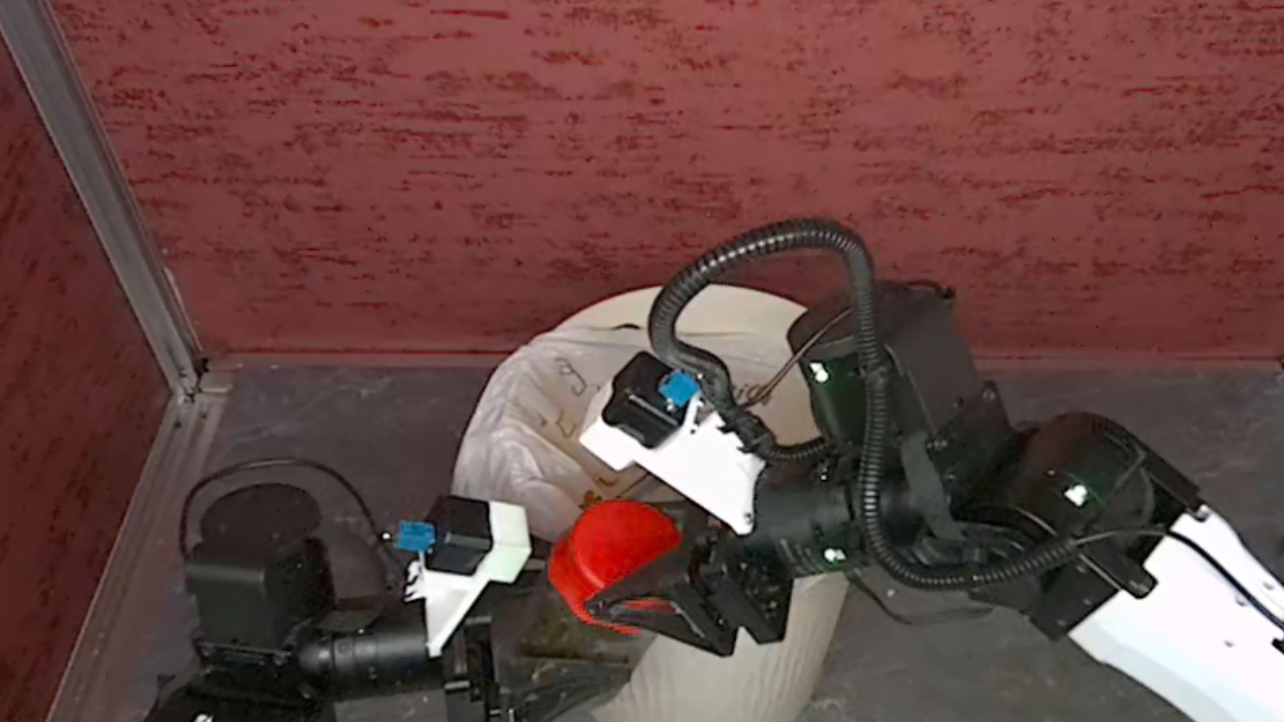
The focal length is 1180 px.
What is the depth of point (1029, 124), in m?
1.042
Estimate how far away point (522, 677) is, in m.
0.623
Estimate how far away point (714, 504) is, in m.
0.549
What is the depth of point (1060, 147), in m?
1.062
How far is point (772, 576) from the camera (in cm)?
58.3
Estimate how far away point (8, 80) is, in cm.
96.8
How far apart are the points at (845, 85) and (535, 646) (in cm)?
59.0
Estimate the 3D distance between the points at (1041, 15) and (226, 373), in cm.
87.7
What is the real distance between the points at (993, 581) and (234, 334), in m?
1.021
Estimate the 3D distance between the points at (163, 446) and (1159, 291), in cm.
103.7
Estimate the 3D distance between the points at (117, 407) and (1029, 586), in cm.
98.8
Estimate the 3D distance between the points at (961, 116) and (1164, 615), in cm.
68.6
